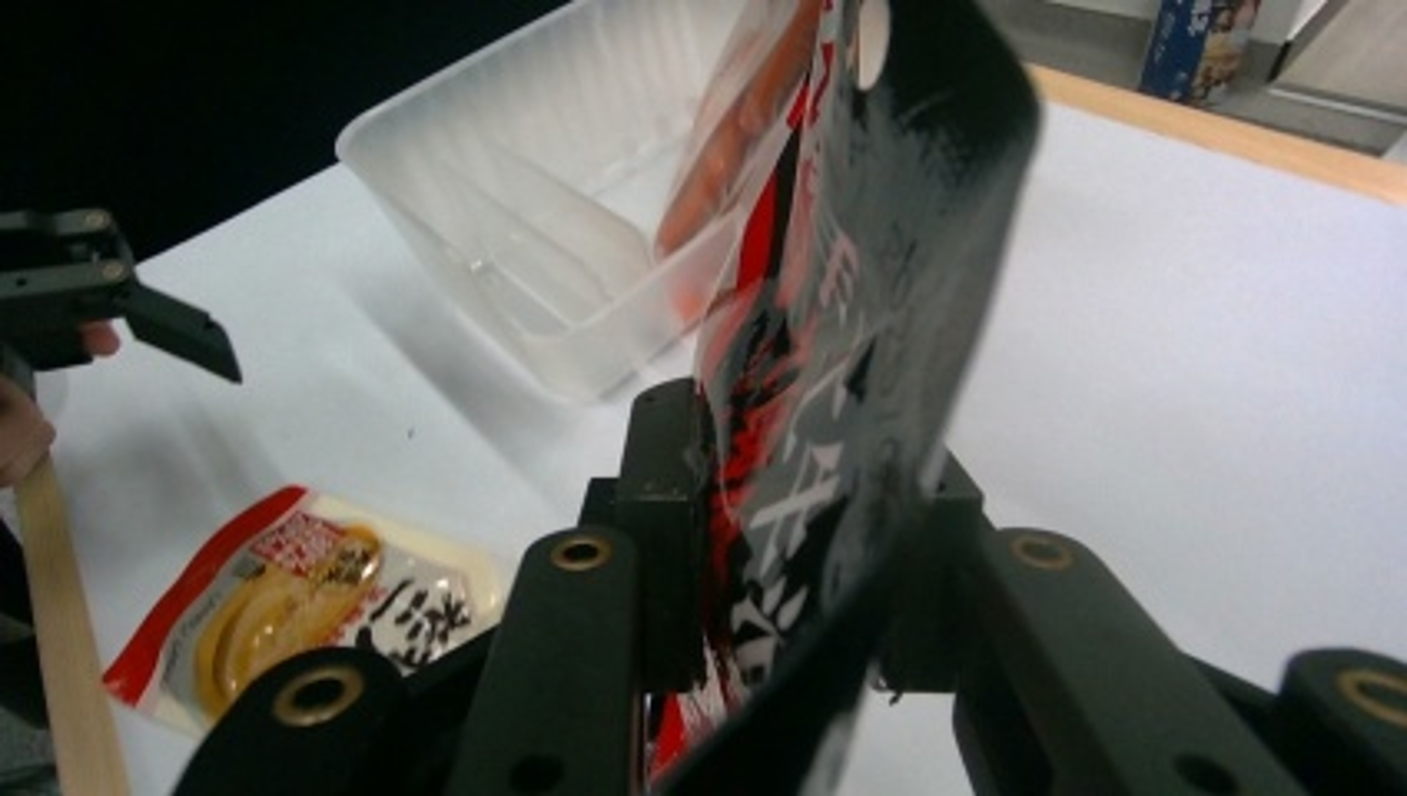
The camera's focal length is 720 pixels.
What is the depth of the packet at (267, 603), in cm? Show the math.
True span ≈ 12.8 cm
Opposite edges: (128, 644), (459, 547)
Span in pixels = √((459 − 128)² + (644 − 547)²) = 345 px
Distance = focal length × true span / span in pixels = 720 × 12.8 / 345 = 26.7 cm
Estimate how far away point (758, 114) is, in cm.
27.0
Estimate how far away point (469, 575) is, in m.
0.256
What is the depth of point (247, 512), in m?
0.298
